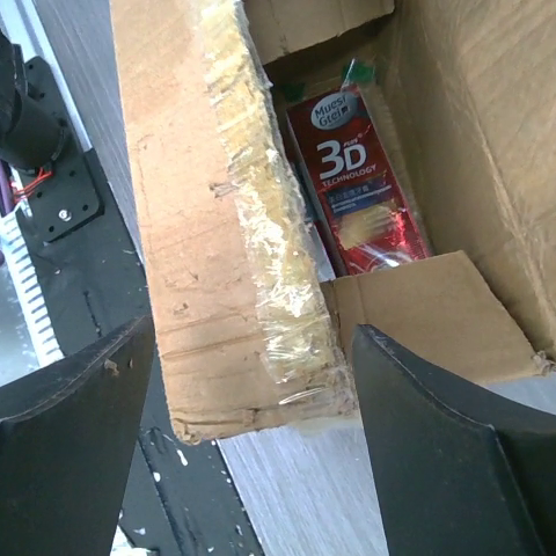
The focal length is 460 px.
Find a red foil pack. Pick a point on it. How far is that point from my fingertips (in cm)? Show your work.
Where the fingertips would meet: at (250, 332), depth ≈ 14.9 cm
Red foil pack: at (353, 188), depth ≈ 31.3 cm
Forward = object depth - fingertip depth = 31.3 - 14.9 = 16.4 cm
Right of the fingertips ≈ 6.8 cm
Down from the fingertips ≈ -8.0 cm
Straight-line distance = √(forward² + right² + down²) = √(16.4² + 6.8² + (-8.0)²) = 19.5 cm
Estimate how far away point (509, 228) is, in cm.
17.0
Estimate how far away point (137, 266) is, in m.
0.41
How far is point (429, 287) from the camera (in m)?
0.20
